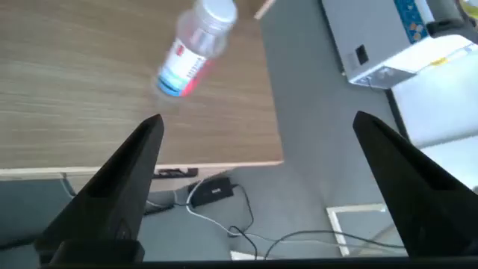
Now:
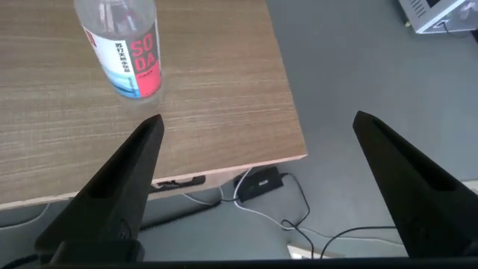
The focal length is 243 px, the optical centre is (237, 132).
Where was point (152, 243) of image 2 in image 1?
hidden
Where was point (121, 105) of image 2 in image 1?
[150, 99]
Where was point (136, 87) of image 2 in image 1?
[182, 88]
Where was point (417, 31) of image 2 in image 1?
[349, 80]
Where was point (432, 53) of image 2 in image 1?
[358, 100]
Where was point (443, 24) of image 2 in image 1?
[367, 79]
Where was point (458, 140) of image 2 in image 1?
[370, 172]
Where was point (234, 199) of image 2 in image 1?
[187, 204]
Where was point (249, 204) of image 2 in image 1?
[200, 209]
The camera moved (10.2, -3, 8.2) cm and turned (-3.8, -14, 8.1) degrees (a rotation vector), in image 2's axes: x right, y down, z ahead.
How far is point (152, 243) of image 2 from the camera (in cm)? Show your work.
Match in image 1: hidden, so can't triangulate
Estimated depth ≈ 92.0 cm
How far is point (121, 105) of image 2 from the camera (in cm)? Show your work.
Match in image 1: (150, 99)
Lens distortion: small
Without the rotation = (150, 99) rotated by (3.8, 14, -8.1) degrees = (207, 93)
Disparity in x = 207 - 121 = 86 px
Pixels from centre = 207 - 237 = -30 px
Depth = (focal length × move right - pixels from centre × move ahead) / disparity = (243 × 10.2 - (-30) × 8.2) / 86 = (2478.6 - (-246)) / 86 = 2724.6 / 86 = 31.7 cm
